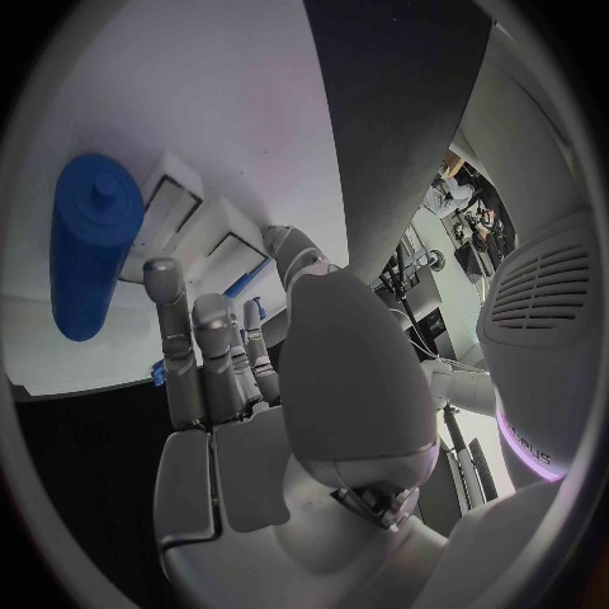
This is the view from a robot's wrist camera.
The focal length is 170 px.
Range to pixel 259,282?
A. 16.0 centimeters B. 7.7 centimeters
A.

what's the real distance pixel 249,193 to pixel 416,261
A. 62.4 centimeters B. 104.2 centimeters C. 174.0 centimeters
C.

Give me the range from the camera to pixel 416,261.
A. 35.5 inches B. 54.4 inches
B.

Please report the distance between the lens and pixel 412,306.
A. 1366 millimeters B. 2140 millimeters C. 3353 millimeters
A.

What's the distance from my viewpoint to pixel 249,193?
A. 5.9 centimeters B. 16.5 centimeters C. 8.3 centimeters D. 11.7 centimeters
C.

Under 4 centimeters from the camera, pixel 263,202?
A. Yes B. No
B.

